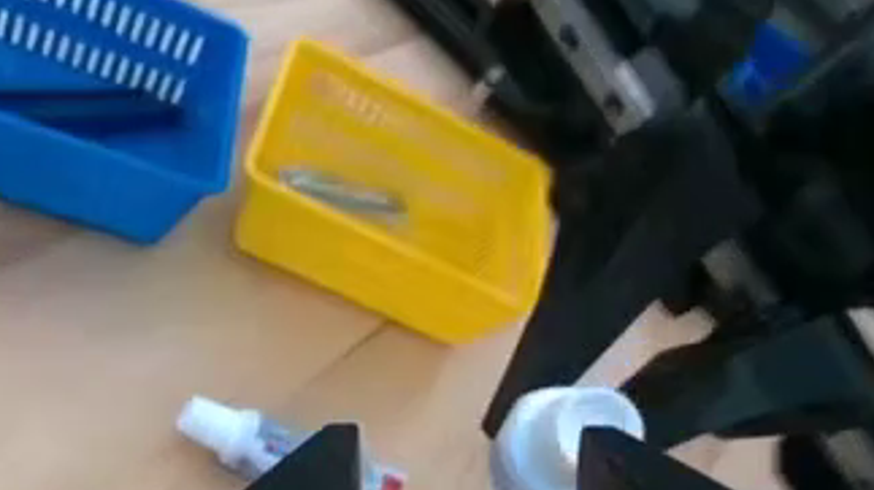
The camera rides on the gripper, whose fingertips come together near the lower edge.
Determine if the end effector, advanced 21cm along its pointing direction, would still be short of the yellow bin at (396,204). (Y/N)
Y

Is the gripper lined up with the yellow bin at (396,204) to within 2.1cm? (Y/N)
N

